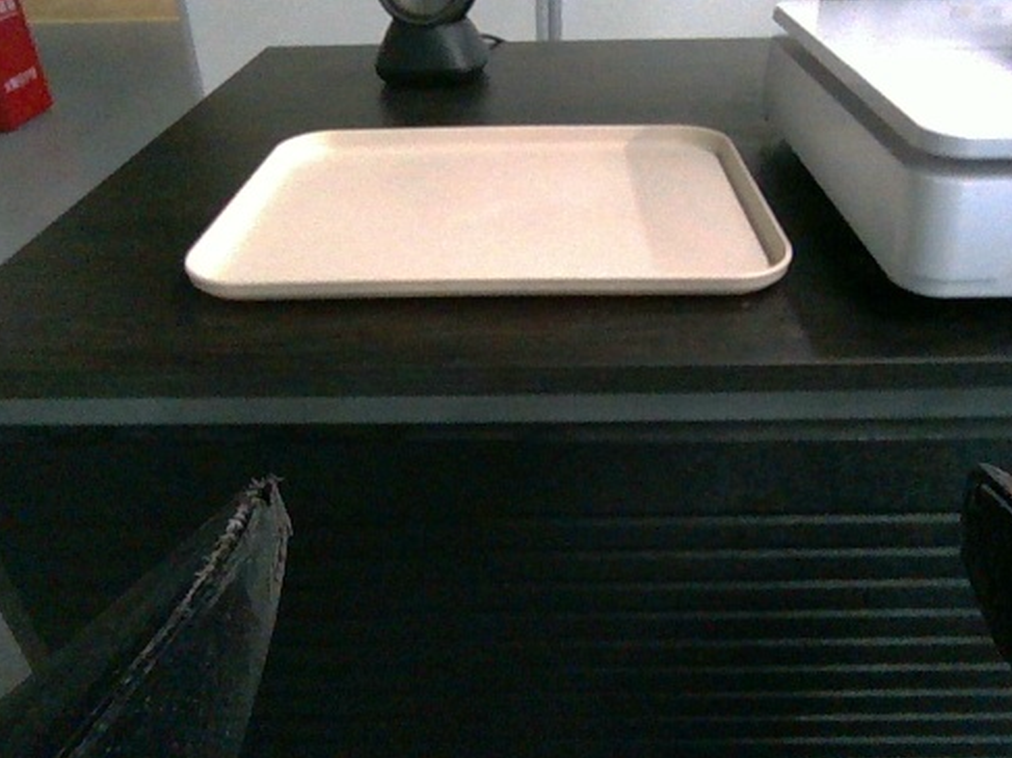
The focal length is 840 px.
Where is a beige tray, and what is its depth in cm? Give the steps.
Position in the image: (412, 212)
Endpoints: (220, 214), (767, 208)
Span in the image = √((767 - 220)² + (214 - 208)²) = 547 px
Physical span ≈ 30.3 cm
Depth = focal length × physical span / span in the image = 840 × 30.3 / 547 = 46.5 cm
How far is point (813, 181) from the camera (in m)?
0.52
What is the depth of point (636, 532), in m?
0.39
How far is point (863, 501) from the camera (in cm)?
38.4
